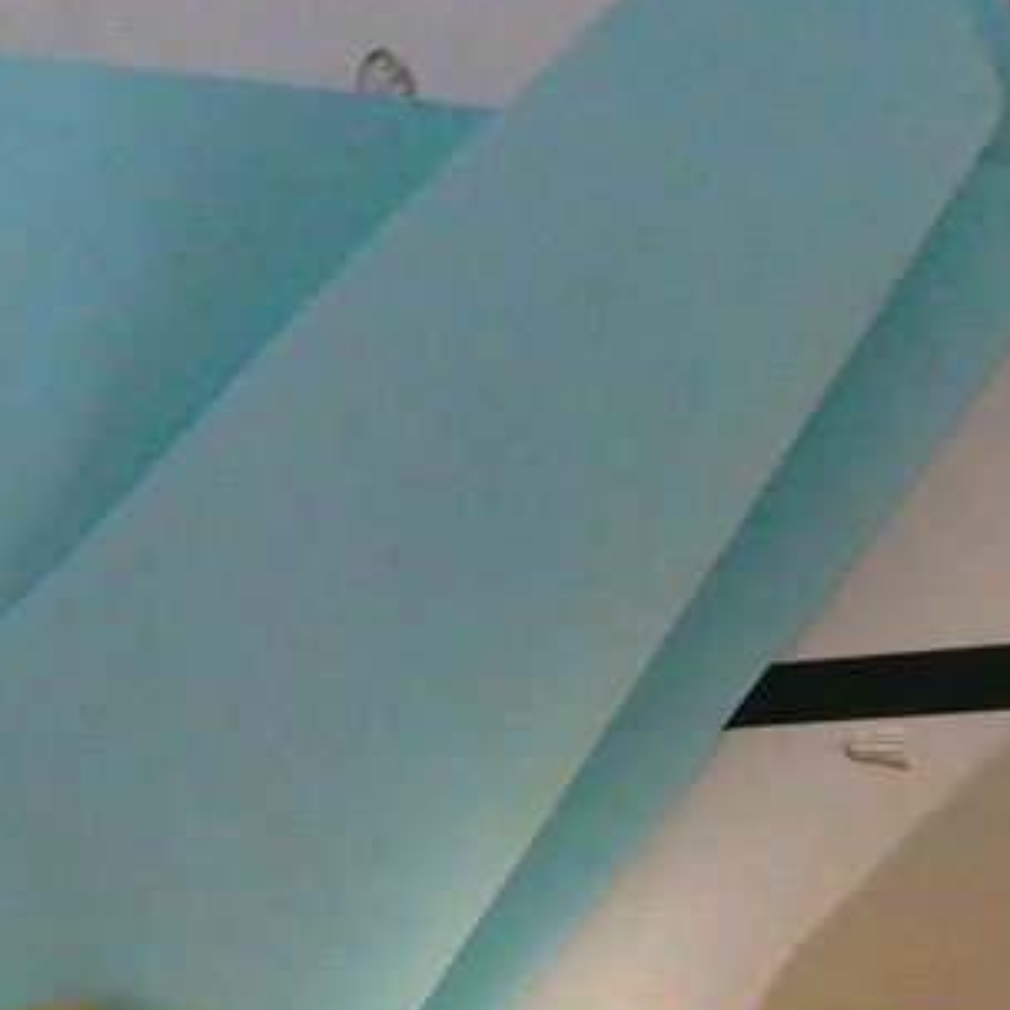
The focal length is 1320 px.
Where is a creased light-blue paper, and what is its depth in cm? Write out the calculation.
Location: (240, 772)
Edge pixels: (150, 360), (675, 778)
Span in the image = √((675 − 150)² + (778 − 360)²) = 671 px
True span ≈ 4.4 cm
Distance = focal length × true span / span in the image = 1320 × 4.4 / 671 = 8.7 cm
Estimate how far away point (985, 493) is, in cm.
7.3
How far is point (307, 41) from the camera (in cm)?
8.1
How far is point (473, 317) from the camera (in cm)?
7.7
